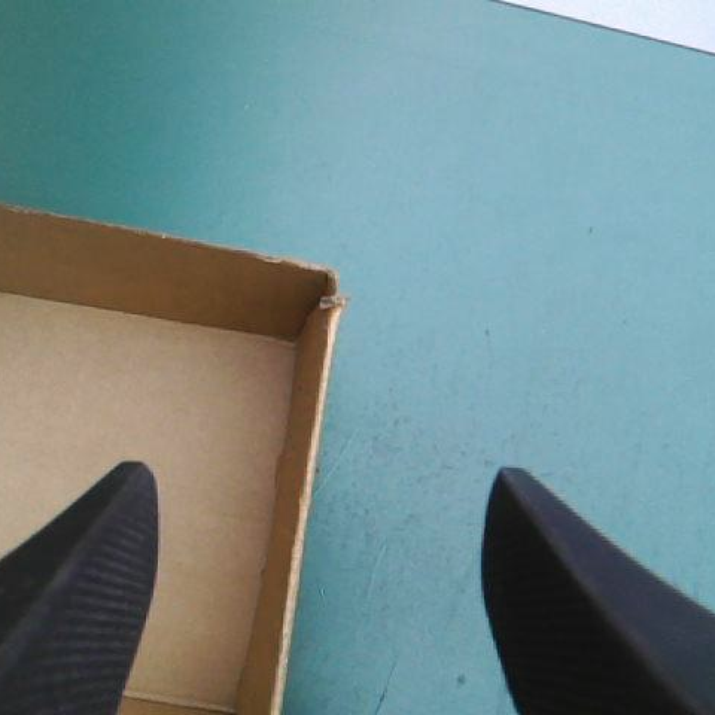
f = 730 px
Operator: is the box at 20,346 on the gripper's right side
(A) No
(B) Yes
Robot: A
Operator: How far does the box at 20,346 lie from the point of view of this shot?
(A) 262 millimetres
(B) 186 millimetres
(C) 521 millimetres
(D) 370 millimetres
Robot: D
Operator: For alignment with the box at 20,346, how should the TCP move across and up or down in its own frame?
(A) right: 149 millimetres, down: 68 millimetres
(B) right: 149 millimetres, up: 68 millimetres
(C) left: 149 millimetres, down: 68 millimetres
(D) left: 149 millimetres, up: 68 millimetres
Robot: C
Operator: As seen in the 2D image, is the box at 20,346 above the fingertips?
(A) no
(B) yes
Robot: B
